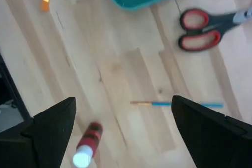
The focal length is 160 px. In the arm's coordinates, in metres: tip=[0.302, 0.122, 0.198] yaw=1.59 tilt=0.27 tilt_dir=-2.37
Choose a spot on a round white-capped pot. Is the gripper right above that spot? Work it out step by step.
Round white-capped pot: pixel (87, 147)
Spot straight below the gripper: (138, 69)
Error right in the image ≈ -0.074 m
Error up in the image ≈ -0.118 m
Image right, in the arm's axes = (cos(yaw), sin(yaw)) = (cos(1.59), sin(1.59)) = (-0.019, 1.000)
Image up, in the arm's axes = (-sin(yaw), cos(yaw)) = (-1.000, -0.019)
Move = error right · image right + error up · image up = -0.074 · (-0.019, 1.000) + (-0.118) · (-1.000, -0.019) = (0.119, -0.072) m
New position = tip + move = (0.302, 0.122) + (0.119, -0.072) = (0.421, 0.050) m
Length of the move = √(0.119² + (-0.072)²) = 0.139 m
Lined up (within 0.02 m)? 0.139 ≥ 0.02, so no
